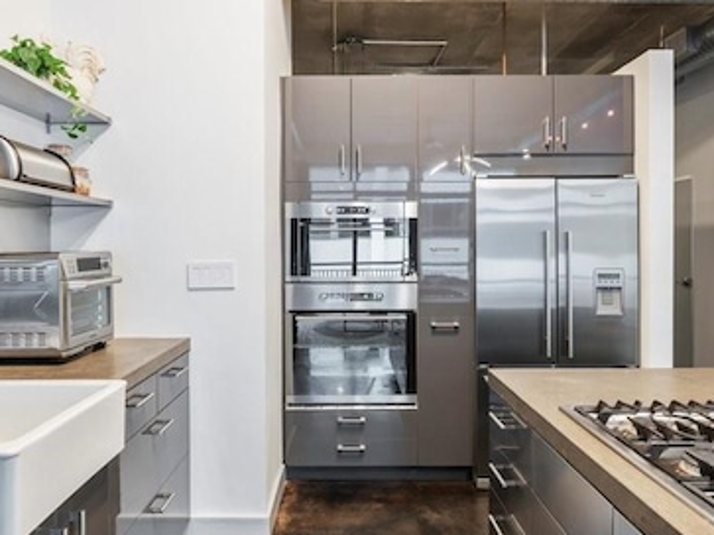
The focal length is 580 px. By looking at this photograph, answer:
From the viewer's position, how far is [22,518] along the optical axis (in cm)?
115

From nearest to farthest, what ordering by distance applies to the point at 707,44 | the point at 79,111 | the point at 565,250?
the point at 79,111
the point at 565,250
the point at 707,44

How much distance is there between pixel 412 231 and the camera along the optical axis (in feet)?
11.0

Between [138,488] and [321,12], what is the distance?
12.7 ft

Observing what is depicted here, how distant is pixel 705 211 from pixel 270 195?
155 inches

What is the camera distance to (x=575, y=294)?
3317 mm

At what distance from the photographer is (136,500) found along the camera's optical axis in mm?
1949

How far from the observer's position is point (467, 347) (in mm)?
3360

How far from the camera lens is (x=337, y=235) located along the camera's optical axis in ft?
10.9

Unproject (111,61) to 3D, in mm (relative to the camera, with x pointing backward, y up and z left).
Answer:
(-2678, 937, 1118)

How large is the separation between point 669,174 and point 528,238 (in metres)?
0.90

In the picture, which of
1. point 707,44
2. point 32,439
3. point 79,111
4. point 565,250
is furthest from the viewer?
point 707,44

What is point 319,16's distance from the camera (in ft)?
15.5

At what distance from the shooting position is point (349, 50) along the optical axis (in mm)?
5463

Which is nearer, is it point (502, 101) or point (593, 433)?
point (593, 433)

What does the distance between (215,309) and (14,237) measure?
86cm

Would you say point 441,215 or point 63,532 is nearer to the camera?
point 63,532

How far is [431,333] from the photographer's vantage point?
336 cm

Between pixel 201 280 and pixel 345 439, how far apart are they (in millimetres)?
1297

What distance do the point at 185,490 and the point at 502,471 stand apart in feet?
4.96

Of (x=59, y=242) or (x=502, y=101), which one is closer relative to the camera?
(x=59, y=242)

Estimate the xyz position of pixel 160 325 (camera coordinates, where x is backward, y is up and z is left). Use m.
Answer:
(-2.70, -0.27, 0.90)

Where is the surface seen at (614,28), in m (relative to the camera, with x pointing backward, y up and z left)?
(-4.92, 2.05, -2.21)
